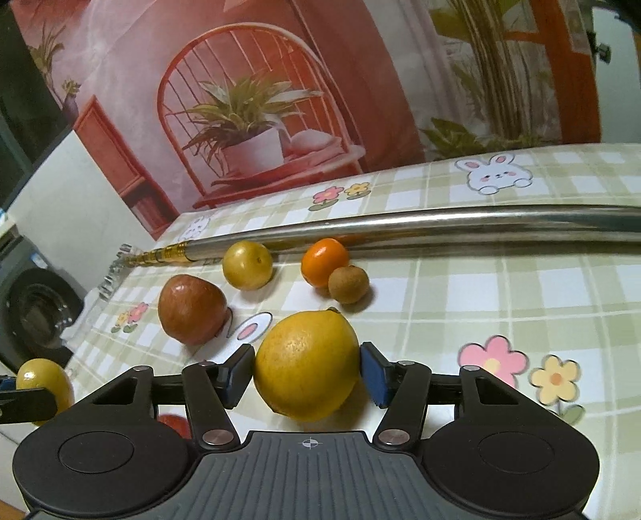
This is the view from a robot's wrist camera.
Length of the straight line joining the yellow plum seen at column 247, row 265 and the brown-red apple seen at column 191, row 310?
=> 63 mm.
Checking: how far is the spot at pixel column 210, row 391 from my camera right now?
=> 78 mm.
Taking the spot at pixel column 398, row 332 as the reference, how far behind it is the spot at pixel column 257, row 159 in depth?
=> 418 mm.
